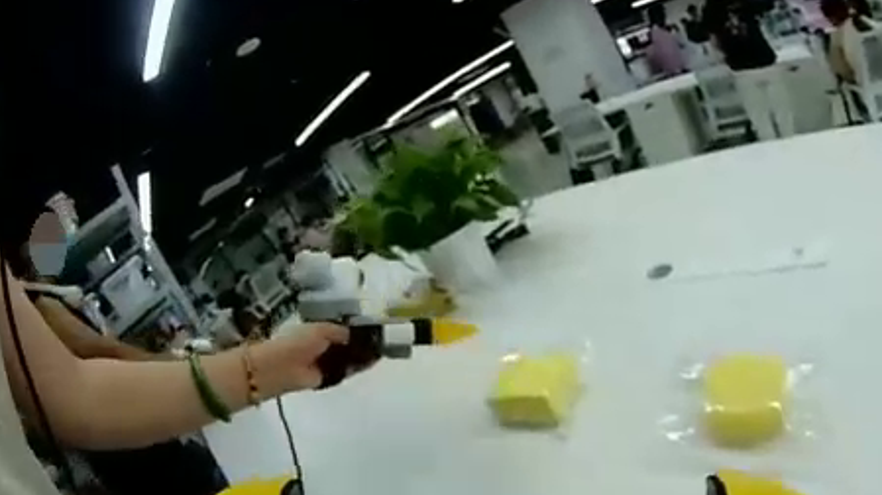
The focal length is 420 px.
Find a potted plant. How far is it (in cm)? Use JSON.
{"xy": [431, 201], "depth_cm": 75.5}
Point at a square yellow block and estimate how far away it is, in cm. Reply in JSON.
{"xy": [745, 385], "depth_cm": 29.2}
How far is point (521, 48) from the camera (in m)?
5.006
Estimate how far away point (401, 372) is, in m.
0.708
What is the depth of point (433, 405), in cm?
57.1
